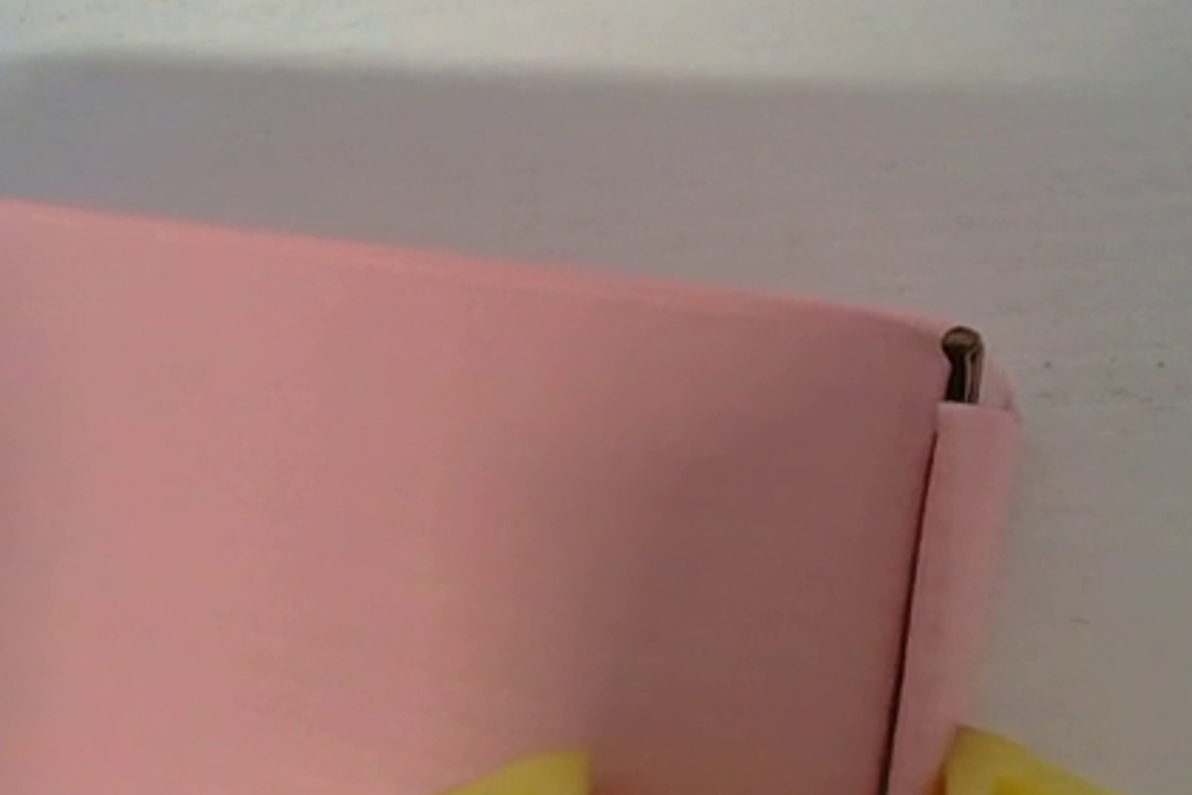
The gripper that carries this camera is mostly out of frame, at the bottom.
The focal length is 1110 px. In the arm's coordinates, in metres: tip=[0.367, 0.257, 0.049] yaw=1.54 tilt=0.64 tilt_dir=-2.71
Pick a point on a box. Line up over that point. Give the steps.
Box: at (390, 515)
Spot straight below the gripper: (811, 740)
Offset right in the image ≈ -0.051 m
Offset up in the image ≈ 0.022 m
Image right, in the arm's axes = (cos(yaw), sin(yaw)) = (cos(1.54), sin(1.54)) = (0.031, 1.000)
Image up, in the arm's axes = (-sin(yaw), cos(yaw)) = (-1.000, 0.031)
Move = offset right × image right + offset up × image up = -0.051 × (0.031, 1.000) + 0.022 × (-1.000, 0.031) = (-0.024, -0.050) m
New position = tip + move = (0.367, 0.257) + (-0.024, -0.050) = (0.343, 0.207) m
Length of the move = √((-0.024)² + (-0.050)²) = 0.055 m
Lined up to begin with (within 0.02 m)? 0.055 ≥ 0.02, so no
